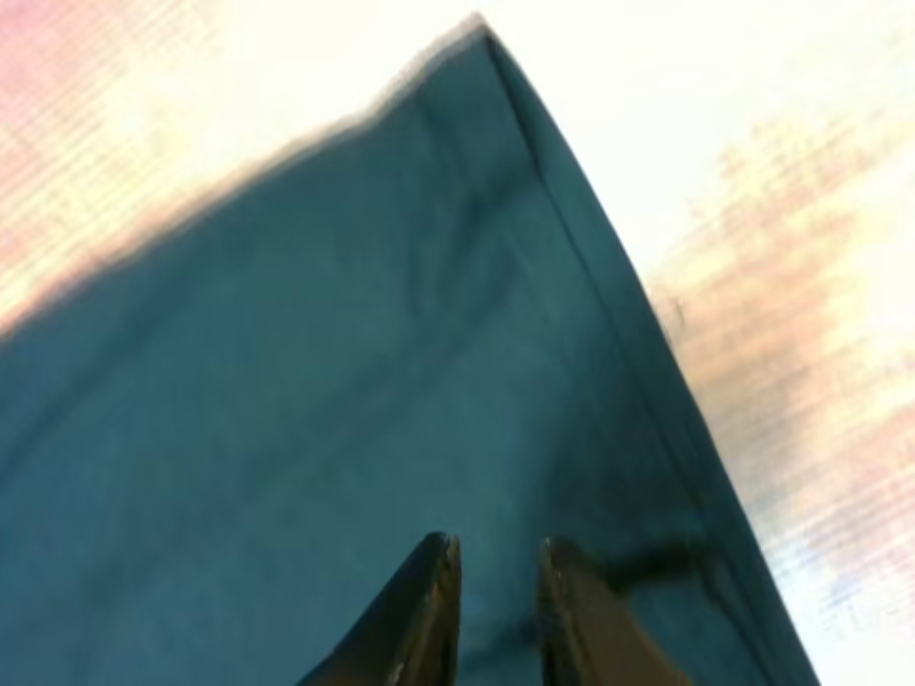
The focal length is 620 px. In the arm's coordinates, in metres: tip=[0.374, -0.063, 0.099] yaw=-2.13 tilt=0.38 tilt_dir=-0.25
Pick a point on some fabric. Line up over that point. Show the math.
Fabric: pixel (363, 372)
Spot straight below the gripper: (537, 427)
Error right in the image ≈ -0.059 m
Error up in the image ≈ 0.017 m
Image right, in the arm's axes = (cos(yaw), sin(yaw)) = (cos(-2.13), sin(-2.13)) = (-0.531, -0.848)
Image up, in the arm's axes = (-sin(yaw), cos(yaw)) = (0.848, -0.531)
Move = error right · image right + error up · image up = -0.059 · (-0.531, -0.848) + 0.017 · (0.848, -0.531) = (0.046, 0.041) m
New position = tip + move = (0.374, -0.063) + (0.046, 0.041) = (0.420, -0.022) m
Distance to move = √(0.046² + 0.041²) = 0.062 m
Already lined up (within 0.02 m)? 0.062 ≥ 0.02, so no
